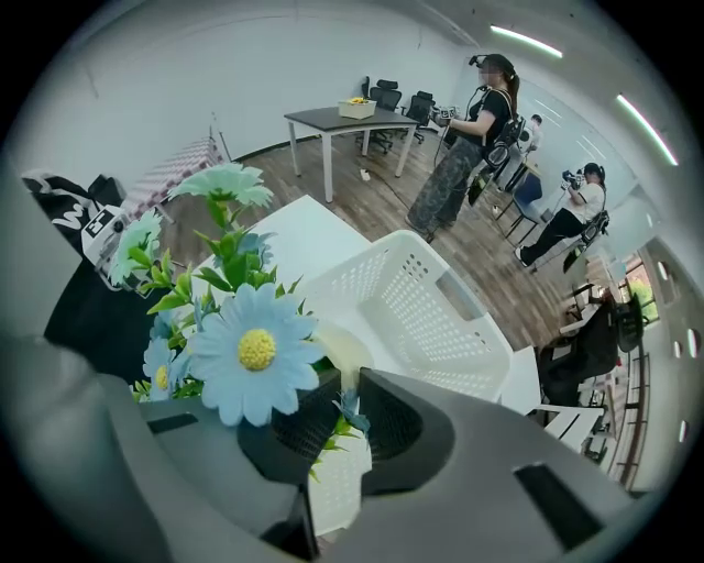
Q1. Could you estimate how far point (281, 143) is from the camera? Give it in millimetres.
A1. I'd say 2171 mm.

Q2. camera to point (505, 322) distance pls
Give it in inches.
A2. Approximately 50.2 in.

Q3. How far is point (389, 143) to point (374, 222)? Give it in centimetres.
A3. It's about 211.8 cm.

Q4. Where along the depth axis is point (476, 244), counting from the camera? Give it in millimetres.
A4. The camera is 1631 mm from point (476, 244).

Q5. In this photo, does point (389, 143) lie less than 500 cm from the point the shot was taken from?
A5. Yes

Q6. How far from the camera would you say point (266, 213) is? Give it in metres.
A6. 1.539 m.

